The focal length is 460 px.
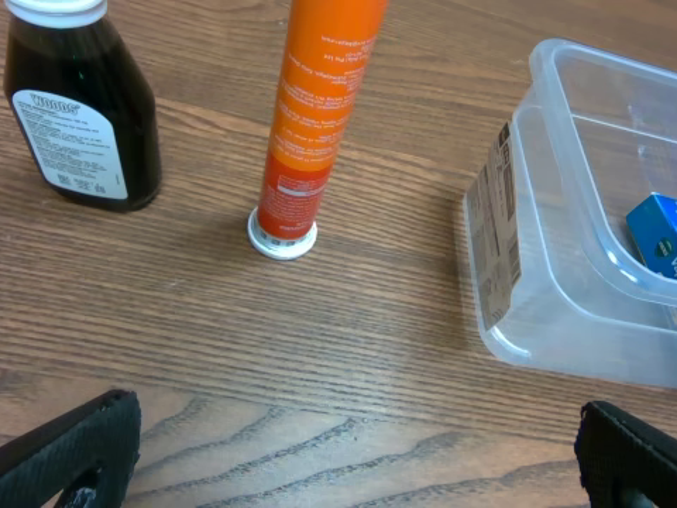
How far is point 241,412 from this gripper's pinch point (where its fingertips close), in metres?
0.104

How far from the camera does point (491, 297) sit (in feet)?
0.695

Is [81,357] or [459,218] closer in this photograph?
[81,357]

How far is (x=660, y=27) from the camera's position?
501mm

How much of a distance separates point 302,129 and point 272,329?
9.2 cm

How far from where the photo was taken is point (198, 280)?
211 mm

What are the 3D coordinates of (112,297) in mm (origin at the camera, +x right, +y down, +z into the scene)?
(-96, 18, 198)

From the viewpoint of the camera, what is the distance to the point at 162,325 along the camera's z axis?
0.197 metres

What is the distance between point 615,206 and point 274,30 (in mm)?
264

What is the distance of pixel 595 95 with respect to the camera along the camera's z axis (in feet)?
0.717

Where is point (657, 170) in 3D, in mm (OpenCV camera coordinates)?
(190, -50, 263)

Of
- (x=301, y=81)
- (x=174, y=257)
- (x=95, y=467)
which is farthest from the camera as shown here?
(x=174, y=257)

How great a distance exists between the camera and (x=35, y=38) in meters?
0.147

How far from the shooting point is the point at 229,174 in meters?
0.247

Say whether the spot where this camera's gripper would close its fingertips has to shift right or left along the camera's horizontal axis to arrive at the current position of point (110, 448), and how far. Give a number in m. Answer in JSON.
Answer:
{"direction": "left", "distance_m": 0.045}

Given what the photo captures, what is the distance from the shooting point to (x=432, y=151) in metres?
0.296

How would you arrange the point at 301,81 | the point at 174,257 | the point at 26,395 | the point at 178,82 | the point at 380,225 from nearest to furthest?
the point at 301,81 < the point at 26,395 < the point at 174,257 < the point at 380,225 < the point at 178,82

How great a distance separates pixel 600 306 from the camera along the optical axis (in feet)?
0.526

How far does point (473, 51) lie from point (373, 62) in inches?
3.98

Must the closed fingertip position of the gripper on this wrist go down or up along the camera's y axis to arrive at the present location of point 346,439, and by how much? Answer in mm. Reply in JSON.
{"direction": "down", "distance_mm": 43}

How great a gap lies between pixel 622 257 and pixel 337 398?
12.3 centimetres

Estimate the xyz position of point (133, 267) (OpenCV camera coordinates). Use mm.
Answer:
(-91, 6, 207)

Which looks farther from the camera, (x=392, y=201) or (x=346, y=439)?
(x=392, y=201)

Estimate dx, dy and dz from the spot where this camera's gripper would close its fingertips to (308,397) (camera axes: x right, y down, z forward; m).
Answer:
(-0.016, 0.027, 0.100)

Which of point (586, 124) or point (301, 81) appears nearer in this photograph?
point (301, 81)

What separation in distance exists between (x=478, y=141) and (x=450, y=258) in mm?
107

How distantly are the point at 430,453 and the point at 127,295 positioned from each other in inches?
5.79
